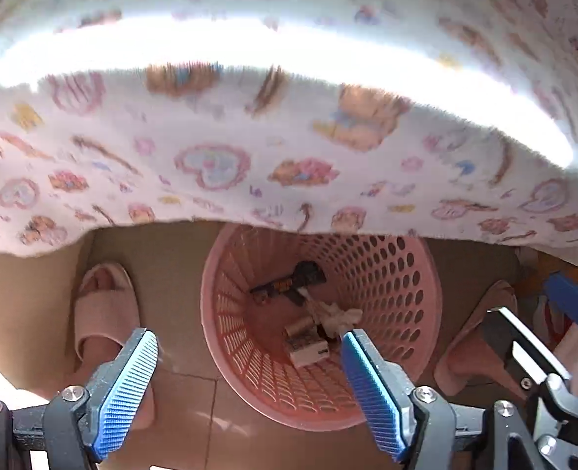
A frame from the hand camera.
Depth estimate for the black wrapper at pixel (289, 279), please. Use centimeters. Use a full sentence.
The black wrapper at pixel (289, 279) is at a depth of 48.0 cm.

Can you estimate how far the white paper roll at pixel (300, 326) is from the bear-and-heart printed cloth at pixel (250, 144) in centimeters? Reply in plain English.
Straight-line distance, the bear-and-heart printed cloth at pixel (250, 144) to the white paper roll at pixel (300, 326): 38.4 cm.

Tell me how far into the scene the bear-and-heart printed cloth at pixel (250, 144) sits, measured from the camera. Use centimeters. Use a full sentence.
Along the camera's viewing axis, the bear-and-heart printed cloth at pixel (250, 144) is 11.7 cm out.

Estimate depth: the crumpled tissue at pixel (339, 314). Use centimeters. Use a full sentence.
The camera is separated from the crumpled tissue at pixel (339, 314) by 46.0 cm.

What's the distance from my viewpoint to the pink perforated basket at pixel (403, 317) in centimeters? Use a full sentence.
The camera is separated from the pink perforated basket at pixel (403, 317) by 33.3 cm.

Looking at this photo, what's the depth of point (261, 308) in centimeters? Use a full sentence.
The camera sees point (261, 308) at a depth of 46.6 cm.

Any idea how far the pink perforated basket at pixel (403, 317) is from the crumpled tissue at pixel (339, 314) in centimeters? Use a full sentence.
The distance from the pink perforated basket at pixel (403, 317) to the crumpled tissue at pixel (339, 314) is 14.2 cm.

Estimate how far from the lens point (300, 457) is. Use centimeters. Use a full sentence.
Point (300, 457) appears at a camera distance of 41.1 cm.

